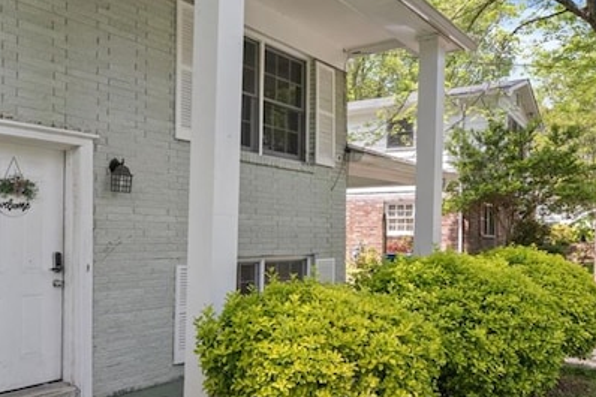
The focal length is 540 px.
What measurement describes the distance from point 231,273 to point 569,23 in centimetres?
1198

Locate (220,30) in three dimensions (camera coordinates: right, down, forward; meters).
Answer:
(-0.50, -1.09, 3.65)

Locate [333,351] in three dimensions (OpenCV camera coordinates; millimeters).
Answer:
(178, 772, 2671)

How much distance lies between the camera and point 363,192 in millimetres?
17619

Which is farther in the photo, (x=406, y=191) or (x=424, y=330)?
(x=406, y=191)

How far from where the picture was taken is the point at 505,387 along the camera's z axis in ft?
11.9

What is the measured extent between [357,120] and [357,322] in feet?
50.6

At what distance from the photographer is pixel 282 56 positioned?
6.80 meters

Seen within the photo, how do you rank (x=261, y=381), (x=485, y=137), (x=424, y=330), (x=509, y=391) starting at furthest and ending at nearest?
(x=485, y=137)
(x=509, y=391)
(x=424, y=330)
(x=261, y=381)

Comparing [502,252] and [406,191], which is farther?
[406,191]

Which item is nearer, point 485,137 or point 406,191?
point 485,137

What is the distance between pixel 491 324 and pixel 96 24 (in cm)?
396

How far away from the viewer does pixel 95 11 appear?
15.4 ft

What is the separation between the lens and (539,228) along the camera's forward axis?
49.1 feet

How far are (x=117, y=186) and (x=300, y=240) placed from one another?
2757 mm

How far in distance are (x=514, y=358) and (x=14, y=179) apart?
155 inches

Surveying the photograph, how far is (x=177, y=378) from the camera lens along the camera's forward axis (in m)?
5.19

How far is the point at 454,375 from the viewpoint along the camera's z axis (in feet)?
11.6

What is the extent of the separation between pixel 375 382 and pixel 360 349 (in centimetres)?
18

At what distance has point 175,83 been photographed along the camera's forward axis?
17.4 ft

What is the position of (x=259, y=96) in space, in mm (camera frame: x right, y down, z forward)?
(-439, -1157, 6359)

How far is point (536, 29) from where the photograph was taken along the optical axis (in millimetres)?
12584

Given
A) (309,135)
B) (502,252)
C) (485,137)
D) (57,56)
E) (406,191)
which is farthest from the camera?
(406,191)
